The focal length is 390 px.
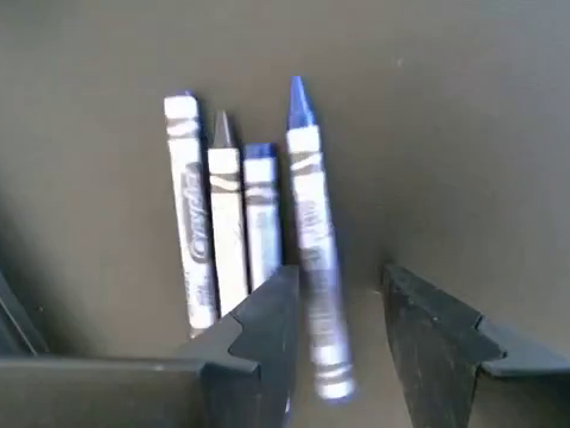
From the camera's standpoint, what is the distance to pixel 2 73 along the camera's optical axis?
0.399 feet

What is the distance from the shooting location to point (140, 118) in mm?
116

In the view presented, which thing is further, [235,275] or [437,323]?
[235,275]

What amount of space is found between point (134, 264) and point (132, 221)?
0.01 metres

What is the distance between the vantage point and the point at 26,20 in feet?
0.38

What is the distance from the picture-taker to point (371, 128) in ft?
0.34

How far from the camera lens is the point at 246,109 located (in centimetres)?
10.9

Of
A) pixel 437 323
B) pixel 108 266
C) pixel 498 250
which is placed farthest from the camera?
pixel 108 266

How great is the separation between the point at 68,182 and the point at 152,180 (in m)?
0.03

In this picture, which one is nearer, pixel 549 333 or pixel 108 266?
pixel 549 333

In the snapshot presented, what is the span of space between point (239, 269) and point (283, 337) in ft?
0.12

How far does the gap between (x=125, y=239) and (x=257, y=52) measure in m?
0.07

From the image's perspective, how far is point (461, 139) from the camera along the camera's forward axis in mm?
99

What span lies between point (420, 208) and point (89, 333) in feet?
0.39

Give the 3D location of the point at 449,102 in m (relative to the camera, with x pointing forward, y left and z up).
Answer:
(0.098, -0.043, 0.029)

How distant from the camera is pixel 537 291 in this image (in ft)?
0.34

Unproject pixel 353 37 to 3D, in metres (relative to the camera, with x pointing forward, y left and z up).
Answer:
(0.100, -0.018, 0.046)

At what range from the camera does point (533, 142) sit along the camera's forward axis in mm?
96

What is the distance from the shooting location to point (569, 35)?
0.09 m

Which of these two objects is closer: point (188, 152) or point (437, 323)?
point (437, 323)

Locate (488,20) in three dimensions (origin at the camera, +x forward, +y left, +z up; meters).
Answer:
(0.093, -0.050, 0.047)

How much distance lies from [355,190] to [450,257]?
0.03 meters

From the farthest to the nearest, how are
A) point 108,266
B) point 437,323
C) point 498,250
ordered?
point 108,266 → point 498,250 → point 437,323
